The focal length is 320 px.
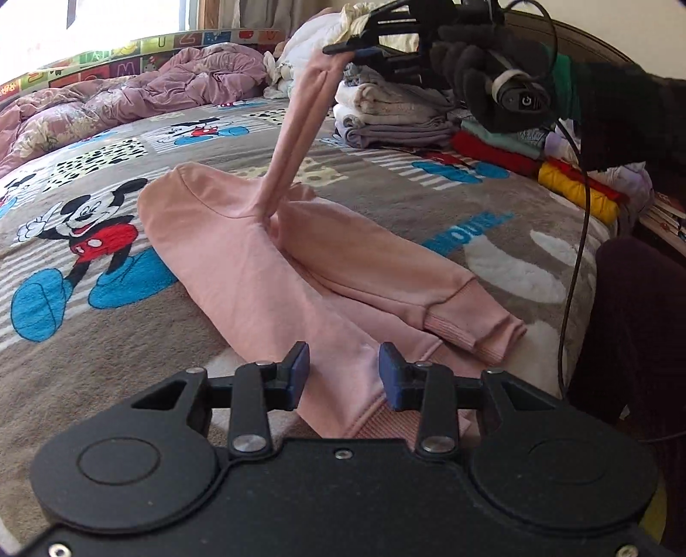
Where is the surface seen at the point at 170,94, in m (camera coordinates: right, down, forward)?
(-0.764, -0.798, 1.082)

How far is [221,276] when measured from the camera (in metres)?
0.206

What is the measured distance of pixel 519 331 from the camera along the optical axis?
0.216 m

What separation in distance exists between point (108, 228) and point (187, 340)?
23.4 cm

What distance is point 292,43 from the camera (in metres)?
1.146

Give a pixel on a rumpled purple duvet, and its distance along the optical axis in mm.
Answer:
(129,94), 953 mm

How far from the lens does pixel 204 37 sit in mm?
1228

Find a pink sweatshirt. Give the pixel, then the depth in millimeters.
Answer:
[240, 257], 210 millimeters

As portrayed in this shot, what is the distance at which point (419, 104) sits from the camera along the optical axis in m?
0.598

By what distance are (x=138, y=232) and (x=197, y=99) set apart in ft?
3.918

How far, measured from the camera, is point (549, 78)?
0.605 feet

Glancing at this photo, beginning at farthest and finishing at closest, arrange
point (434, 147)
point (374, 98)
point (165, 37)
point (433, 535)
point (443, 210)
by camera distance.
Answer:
1. point (165, 37)
2. point (434, 147)
3. point (374, 98)
4. point (443, 210)
5. point (433, 535)

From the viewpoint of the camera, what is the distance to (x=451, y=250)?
313mm

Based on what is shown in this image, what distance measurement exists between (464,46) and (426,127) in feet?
1.439

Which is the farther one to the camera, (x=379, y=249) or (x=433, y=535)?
(x=379, y=249)

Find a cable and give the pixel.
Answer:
[583,241]

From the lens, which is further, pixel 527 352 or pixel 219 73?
pixel 219 73

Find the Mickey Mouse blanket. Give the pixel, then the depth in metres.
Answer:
(77, 240), 0.282 metres

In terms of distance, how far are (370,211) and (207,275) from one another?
0.216m

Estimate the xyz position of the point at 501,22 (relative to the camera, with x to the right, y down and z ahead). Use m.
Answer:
(0.142, -0.229, 0.193)

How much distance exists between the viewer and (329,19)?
3.266 feet
